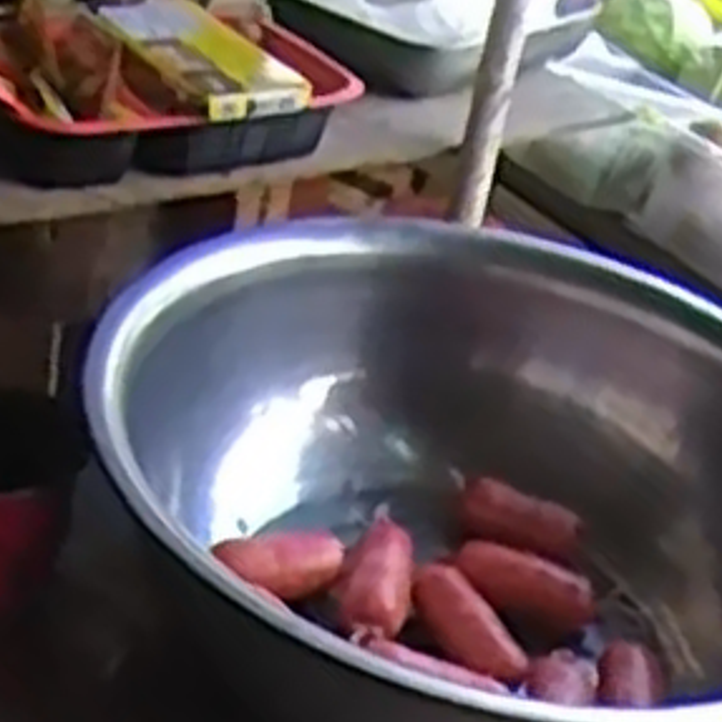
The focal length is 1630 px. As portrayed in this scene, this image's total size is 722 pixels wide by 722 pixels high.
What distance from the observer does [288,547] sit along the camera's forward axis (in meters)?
0.80

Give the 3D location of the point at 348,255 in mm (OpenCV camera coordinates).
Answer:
(-7, -56, 861)

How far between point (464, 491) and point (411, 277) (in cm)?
11.9

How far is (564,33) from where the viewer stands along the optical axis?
1.09 m

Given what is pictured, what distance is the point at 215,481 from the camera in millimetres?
798

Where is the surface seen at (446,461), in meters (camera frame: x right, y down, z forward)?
(0.045, 0.054, 0.883)

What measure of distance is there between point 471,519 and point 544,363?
92 millimetres

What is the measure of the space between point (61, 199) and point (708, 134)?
0.50 m

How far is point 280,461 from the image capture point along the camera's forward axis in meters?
0.82

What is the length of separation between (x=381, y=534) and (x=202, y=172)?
22.0cm

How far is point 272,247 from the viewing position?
0.85m

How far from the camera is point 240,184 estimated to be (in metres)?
0.90

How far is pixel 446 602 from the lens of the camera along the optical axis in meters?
0.79

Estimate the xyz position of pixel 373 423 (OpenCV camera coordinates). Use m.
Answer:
(0.006, 0.033, 0.871)

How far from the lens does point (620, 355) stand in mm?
865

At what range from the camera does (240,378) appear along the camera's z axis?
831 millimetres

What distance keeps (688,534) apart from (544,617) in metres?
0.09
